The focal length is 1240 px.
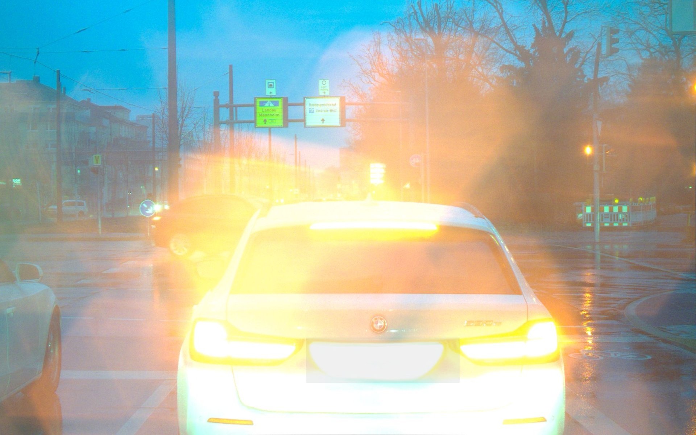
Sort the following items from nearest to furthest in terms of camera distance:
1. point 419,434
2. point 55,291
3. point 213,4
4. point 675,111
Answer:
point 419,434, point 55,291, point 675,111, point 213,4

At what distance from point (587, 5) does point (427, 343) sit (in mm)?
12802

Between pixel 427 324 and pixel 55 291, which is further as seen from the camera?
pixel 55 291

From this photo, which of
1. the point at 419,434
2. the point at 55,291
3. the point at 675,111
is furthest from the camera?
the point at 675,111

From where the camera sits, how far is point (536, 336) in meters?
5.23

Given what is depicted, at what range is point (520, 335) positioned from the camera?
17.1 feet

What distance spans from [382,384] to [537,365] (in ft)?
2.14

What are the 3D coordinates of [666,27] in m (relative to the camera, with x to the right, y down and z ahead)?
(4.40, -2.53, 17.01)

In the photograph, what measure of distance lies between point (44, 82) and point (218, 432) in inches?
1791

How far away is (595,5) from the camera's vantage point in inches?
677

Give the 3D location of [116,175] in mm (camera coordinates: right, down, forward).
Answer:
(-9126, -1499, 49477)

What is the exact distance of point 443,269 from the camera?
5240 millimetres

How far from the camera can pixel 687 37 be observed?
1901 centimetres

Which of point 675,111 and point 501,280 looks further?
point 675,111

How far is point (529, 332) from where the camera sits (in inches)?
205

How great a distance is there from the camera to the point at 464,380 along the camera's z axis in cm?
520

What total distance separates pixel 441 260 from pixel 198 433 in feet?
4.05

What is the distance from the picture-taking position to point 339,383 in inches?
202

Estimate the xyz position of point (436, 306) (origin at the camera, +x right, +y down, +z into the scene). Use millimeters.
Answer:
(382, 391, 5218)

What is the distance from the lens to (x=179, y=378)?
5.13m

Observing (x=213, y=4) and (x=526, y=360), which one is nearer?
(x=526, y=360)

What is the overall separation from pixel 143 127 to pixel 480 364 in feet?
134

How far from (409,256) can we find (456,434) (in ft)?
2.48
